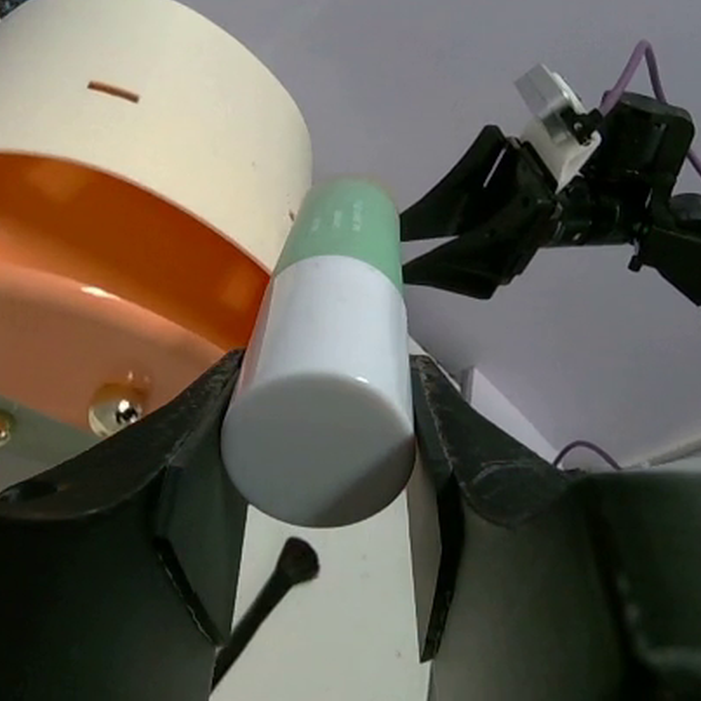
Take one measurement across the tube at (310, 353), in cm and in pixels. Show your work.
Actual size ≈ 2.8 cm
Edges: (246, 353), (407, 353)
Size in the image = 407 − 246 = 161 px
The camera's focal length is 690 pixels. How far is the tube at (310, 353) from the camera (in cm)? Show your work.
Distance = focal length × actual size / size in the image = 690 × 2.8 / 161 = 12.0 cm
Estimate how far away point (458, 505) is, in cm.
7.5
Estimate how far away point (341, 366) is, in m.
0.105
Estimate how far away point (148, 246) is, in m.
0.334
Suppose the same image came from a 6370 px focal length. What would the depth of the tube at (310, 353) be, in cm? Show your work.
Distance = focal length × actual size / size in the image = 6370 × 2.8 / 161 = 110.8 cm
